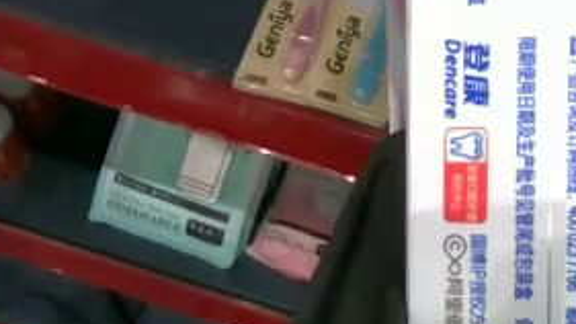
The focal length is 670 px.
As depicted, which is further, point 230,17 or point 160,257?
point 160,257

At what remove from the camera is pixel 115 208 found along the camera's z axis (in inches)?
32.31

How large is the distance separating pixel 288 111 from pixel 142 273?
46.0cm

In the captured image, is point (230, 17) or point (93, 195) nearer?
point (230, 17)

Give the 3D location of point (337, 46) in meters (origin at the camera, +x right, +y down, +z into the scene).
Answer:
(0.031, -0.074, 0.437)

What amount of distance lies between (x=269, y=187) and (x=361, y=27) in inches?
15.88

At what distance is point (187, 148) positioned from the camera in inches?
31.48

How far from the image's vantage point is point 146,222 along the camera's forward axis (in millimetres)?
816

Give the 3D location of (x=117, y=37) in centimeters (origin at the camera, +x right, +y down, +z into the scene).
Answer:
(-10.2, -7.6, 44.3)

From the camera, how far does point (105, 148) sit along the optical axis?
0.892m

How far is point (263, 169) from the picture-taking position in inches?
31.04

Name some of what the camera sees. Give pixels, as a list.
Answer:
- box [527,54]

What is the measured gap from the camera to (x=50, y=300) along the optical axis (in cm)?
119.8

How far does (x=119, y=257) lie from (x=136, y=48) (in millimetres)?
435

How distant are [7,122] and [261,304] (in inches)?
13.72

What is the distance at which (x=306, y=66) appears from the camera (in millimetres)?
428

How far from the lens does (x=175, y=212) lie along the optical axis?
2.644 ft
